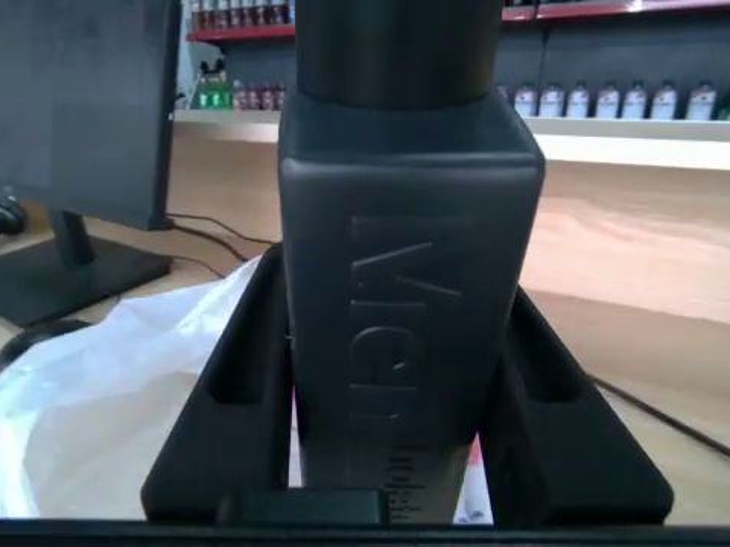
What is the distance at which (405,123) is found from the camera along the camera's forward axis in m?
0.067

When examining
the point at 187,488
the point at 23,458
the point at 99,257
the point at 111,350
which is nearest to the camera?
the point at 187,488

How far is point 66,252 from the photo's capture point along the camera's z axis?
58.6 centimetres

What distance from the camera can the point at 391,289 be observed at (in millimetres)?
73

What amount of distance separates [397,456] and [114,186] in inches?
16.14

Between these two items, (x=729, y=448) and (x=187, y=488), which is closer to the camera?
(x=187, y=488)

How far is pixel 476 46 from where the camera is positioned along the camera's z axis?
0.218 ft

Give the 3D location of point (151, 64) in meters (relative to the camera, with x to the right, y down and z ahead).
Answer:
(-0.171, -0.168, 0.386)

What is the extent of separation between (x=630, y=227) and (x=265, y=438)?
48.2 centimetres

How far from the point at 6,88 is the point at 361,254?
57.4 cm

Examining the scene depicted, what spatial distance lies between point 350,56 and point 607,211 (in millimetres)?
470

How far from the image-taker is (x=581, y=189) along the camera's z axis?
47.6 centimetres

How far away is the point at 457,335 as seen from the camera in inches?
3.11

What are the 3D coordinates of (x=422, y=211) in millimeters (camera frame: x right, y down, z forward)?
(7, -8, 65)

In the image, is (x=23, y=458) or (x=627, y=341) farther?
(x=627, y=341)

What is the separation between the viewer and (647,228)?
466mm

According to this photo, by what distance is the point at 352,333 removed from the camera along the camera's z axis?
0.258ft

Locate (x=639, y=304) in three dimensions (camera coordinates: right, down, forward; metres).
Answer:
(0.266, 0.030, 0.493)

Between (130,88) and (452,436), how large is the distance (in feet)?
1.358

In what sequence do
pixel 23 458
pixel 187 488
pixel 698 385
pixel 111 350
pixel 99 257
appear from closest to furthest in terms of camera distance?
pixel 187 488
pixel 23 458
pixel 111 350
pixel 698 385
pixel 99 257

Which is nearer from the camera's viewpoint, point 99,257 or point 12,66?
point 12,66

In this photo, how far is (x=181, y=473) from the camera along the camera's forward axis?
6.7cm

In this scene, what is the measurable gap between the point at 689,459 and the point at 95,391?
382mm
